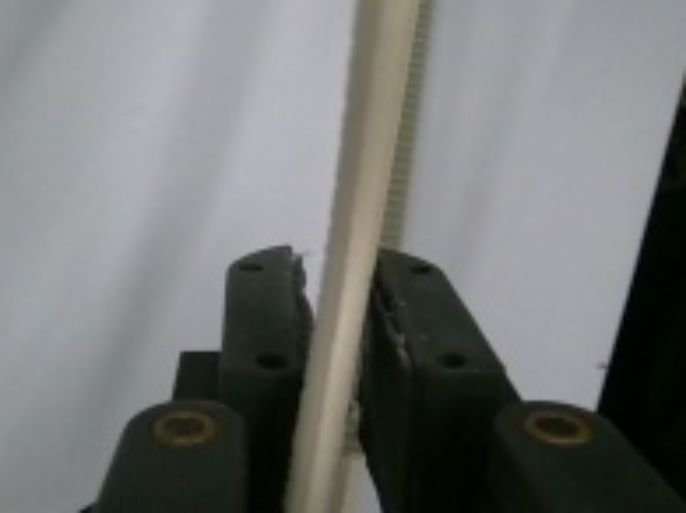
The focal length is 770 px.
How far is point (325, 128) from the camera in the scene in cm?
17.3

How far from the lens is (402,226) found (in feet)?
0.565

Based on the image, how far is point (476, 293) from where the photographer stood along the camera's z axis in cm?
17.3

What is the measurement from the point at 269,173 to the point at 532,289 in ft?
0.215

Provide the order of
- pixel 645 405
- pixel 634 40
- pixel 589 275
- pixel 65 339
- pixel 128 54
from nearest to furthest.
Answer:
1. pixel 65 339
2. pixel 128 54
3. pixel 589 275
4. pixel 634 40
5. pixel 645 405

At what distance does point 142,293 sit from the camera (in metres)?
0.149

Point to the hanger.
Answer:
(381, 107)

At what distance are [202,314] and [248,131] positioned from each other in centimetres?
4.2

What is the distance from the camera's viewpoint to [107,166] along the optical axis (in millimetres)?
155

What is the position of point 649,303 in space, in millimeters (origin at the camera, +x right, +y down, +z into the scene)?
(97, 16, 251)

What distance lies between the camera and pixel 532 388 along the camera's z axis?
170 mm

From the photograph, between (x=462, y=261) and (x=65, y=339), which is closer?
(x=65, y=339)

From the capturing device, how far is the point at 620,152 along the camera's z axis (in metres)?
0.198

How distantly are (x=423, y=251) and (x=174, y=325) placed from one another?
5.8 cm

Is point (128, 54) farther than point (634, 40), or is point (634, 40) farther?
point (634, 40)

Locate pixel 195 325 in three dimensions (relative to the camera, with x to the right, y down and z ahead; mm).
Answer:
(-30, 14, 151)

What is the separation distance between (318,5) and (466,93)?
0.133 feet

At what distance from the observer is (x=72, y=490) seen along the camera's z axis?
0.135 meters
